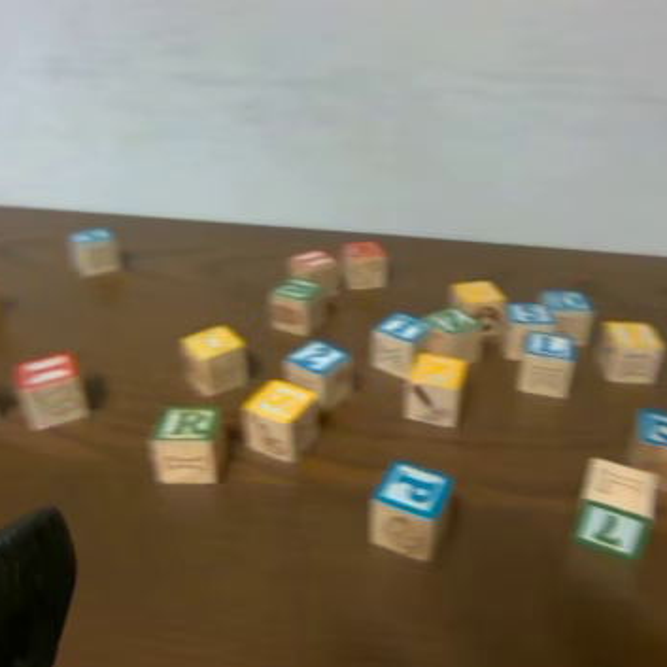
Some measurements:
Input: If a robot mixed up left and right and fetched what it thought was the left one of the red-bordered cube at (51, 397) and the green-faced cube at (186, 443) in this image, which would it bring, the green-faced cube at (186, 443) or the red-bordered cube at (51, 397)?
Output: the green-faced cube
Input: Does a tool sliding straight from the green-faced cube at (186, 443) to the red-bordered cube at (51, 397) move toward the image's left edge?
Output: yes
